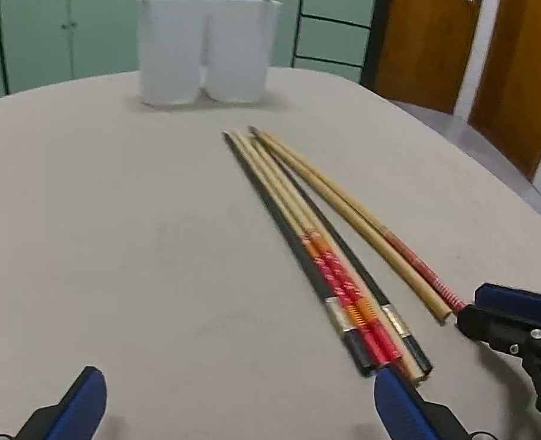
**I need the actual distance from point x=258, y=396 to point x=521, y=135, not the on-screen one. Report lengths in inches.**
104.7 in

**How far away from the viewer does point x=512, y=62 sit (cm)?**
206.9 cm

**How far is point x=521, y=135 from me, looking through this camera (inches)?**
79.8 in

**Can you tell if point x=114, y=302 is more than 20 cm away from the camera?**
no

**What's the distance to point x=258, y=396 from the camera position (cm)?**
13.1 cm

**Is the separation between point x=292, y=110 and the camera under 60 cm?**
yes

